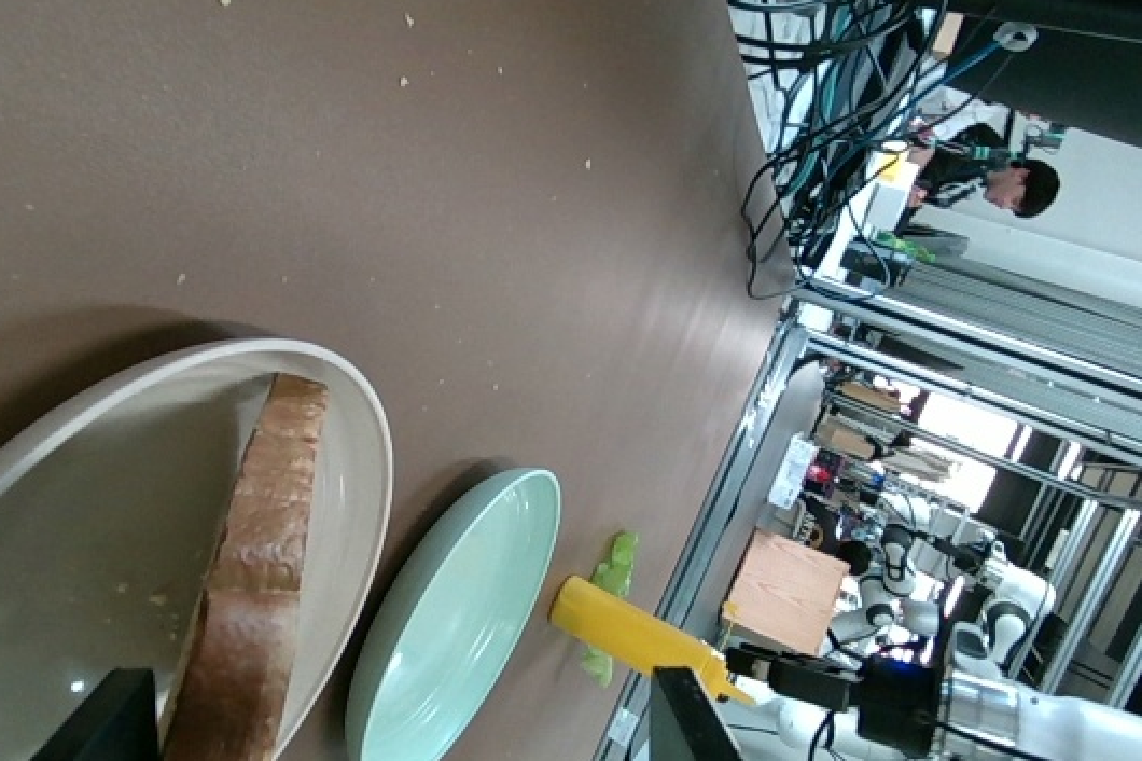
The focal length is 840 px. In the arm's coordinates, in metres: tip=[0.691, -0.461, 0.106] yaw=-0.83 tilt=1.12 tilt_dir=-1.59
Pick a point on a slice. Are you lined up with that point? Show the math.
Slice: pixel (229, 703)
Spot straight below the gripper: (271, 599)
Gap right in the image ≈ -0.022 m
Gap up in the image ≈ 0.003 m
Image right, in the arm's axes = (cos(yaw), sin(yaw)) = (cos(-0.83), sin(-0.83)) = (0.675, -0.738)
Image up, in the arm's axes = (-sin(yaw), cos(yaw)) = (0.738, 0.675)
Move = gap right × image right + gap up × image up = -0.022 × (0.675, -0.738) + 0.003 × (0.738, 0.675) = (-0.013, 0.018) m
Goal = tip + move = (0.691, -0.461) + (-0.013, 0.018) = (0.678, -0.443) m
Length of the move = √((-0.013)² + 0.018²) = 0.022 m
Lined up (within 0.02 m)? 0.022 ≥ 0.02, so no
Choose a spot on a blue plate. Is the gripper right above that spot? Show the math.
Blue plate: pixel (460, 602)
Spot straight below the gripper: (271, 599)
Gap right in the image ≈ 0.164 m
Gap up in the image ≈ -0.289 m
Image right, in the arm's axes = (cos(yaw), sin(yaw)) = (cos(-0.83), sin(-0.83)) = (0.675, -0.738)
Image up, in the arm's axes = (-sin(yaw), cos(yaw)) = (0.738, 0.675)
Move = gap right × image right + gap up × image up = 0.164 × (0.675, -0.738) + (-0.289) × (0.738, 0.675) = (-0.103, -0.316) m
Goal = tip + move = (0.691, -0.461) + (-0.103, -0.316) = (0.588, -0.777) m
Length of the move = √((-0.103)² + (-0.316)²) = 0.332 m
Lined up (within 0.02 m)? 0.332 ≥ 0.02, so no
